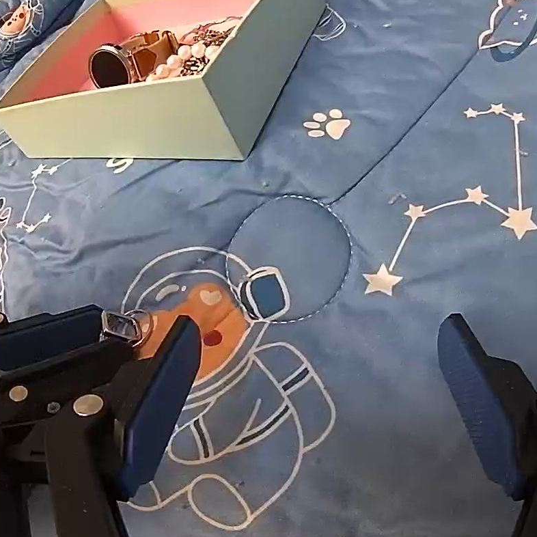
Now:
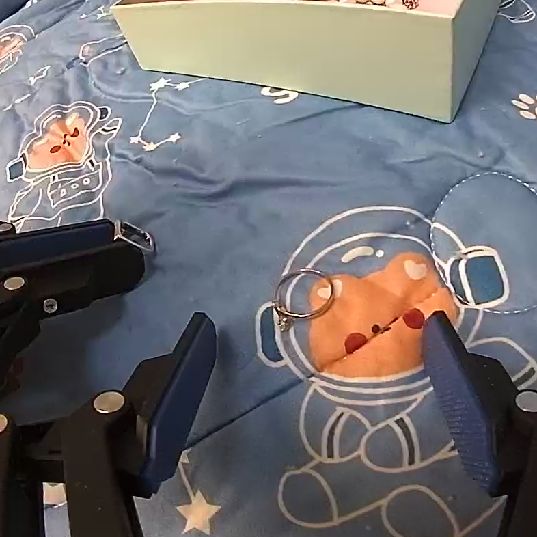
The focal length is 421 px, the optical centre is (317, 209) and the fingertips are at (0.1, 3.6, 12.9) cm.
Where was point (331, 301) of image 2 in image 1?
[150, 333]
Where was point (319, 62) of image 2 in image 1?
[135, 133]
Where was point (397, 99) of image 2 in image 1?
[199, 149]
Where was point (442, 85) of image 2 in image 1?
[221, 132]
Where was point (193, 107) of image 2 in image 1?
[59, 188]
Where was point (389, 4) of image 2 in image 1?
[205, 57]
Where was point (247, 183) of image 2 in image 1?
[91, 248]
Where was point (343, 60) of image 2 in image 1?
[149, 128]
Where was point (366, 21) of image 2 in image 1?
[153, 94]
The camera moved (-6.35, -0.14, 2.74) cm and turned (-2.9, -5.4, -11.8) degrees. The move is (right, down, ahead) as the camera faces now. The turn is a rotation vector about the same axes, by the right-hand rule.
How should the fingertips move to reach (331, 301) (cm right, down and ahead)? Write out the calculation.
Same point in image 1: (150, 333)
Lens distortion: too large to triangulate
Estimated depth ~ 13.0 cm
Right of the camera = (x - centre x) * depth / focal length = (331 - 317) * 13.0 / 421 = 0.4 cm
Down from the camera = (y - centre y) * depth / focal length = (301 - 209) * 13.0 / 421 = 2.8 cm
From the fingertips = (right, down, depth) - fingertips = (0.4, 2.8, 13.0) - (0.1, 3.6, 12.9) = (0.3, -0.8, 0.1) cm
If I closed now, would that point be between the fingertips? yes
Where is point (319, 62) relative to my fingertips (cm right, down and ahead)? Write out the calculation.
Same point in image 1: (135, 133)
Lens distortion: too large to triangulate
Estimated depth ~ 17.2 cm
Right of the camera ~ 0.1 cm
Down from the camera ~ -6.3 cm
From the fingertips = (right, down, depth) - fingertips = (0.1, -6.3, 17.2) - (0.1, 3.6, 12.9) = (0.0, -9.9, 4.3) cm
If I closed now, would that point be between the fingertips? no
